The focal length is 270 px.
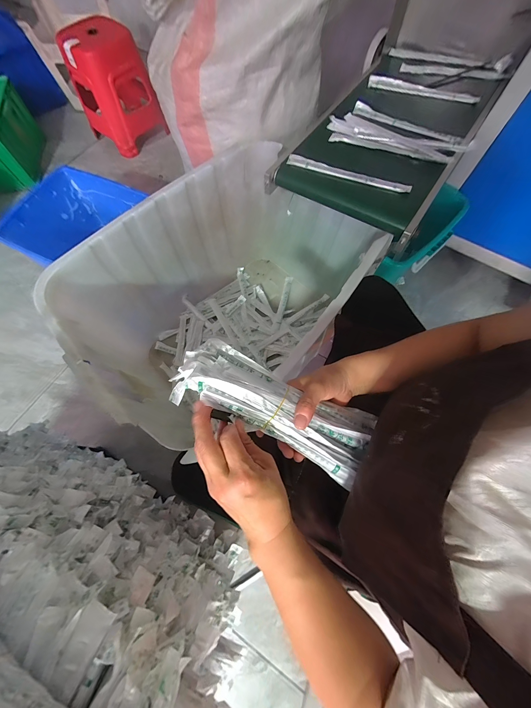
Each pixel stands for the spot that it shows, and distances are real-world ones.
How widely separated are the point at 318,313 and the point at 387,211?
1.432 feet

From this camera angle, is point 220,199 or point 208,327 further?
point 208,327

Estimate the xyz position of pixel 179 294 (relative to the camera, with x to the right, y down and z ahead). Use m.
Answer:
(-0.289, -0.200, 0.897)

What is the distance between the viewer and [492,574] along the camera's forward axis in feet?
0.49

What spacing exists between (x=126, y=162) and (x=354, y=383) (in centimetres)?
152.7

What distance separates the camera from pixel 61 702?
209mm

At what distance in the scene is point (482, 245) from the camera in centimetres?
90.0

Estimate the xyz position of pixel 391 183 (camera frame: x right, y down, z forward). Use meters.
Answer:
(0.270, -0.365, 0.568)

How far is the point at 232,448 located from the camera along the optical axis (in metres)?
0.25

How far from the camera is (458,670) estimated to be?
14.0 centimetres

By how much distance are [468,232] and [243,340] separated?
83.9cm

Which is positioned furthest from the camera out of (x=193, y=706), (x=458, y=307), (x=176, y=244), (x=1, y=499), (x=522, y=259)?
(x=458, y=307)

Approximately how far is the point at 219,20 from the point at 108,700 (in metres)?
1.06

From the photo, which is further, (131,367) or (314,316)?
(314,316)

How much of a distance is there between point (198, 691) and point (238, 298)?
0.84 m

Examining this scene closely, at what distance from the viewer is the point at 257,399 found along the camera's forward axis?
0.929 feet

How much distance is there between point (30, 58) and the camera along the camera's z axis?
1.25 meters

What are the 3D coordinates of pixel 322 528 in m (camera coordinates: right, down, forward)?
(0.079, 0.240, 0.366)

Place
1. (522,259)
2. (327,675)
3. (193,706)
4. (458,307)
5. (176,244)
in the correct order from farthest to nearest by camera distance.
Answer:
(458,307), (522,259), (176,244), (193,706), (327,675)

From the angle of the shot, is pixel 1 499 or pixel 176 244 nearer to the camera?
pixel 1 499

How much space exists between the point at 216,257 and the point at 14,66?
1491 mm

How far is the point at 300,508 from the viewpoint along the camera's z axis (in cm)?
38.2

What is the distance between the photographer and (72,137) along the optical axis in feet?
4.39
